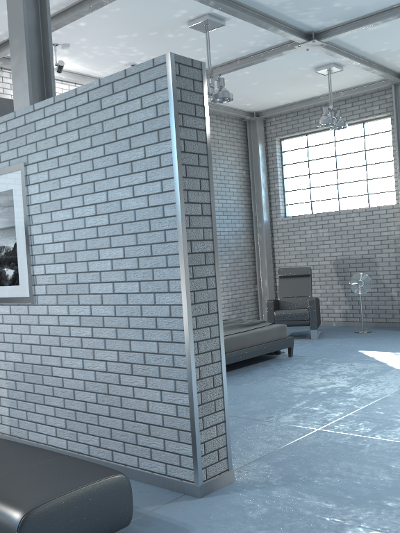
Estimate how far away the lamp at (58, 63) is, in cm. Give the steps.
Endpoints: (57, 43), (60, 73)
Physical span ~ 35.8 cm
Span in pixels = sqrt((60 - 57)**2 + (73 - 43)**2) = 30 px
Focal length ~ 620 px
Depth = focal length * physical span / span in pixels = 620 * 35.8 / 30 = 739.9 cm
